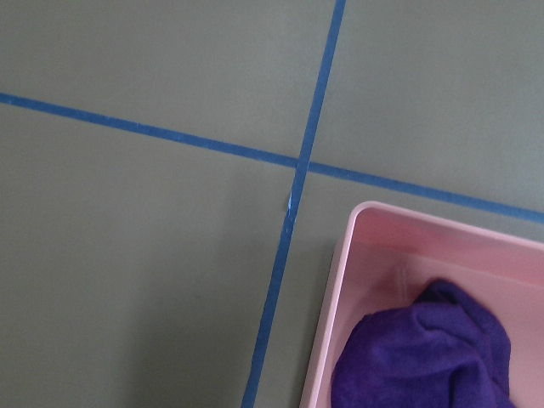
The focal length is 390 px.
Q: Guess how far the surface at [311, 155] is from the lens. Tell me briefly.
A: The camera is 370 mm from the surface at [311, 155].
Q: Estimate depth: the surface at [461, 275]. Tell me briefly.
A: 346 mm from the camera.
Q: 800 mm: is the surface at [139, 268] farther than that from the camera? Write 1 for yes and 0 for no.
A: 0
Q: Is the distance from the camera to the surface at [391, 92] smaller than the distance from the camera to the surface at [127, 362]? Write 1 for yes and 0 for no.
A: 0
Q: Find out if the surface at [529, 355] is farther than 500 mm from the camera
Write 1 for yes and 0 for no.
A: 0
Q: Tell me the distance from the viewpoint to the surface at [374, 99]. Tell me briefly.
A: It's 383 mm away.
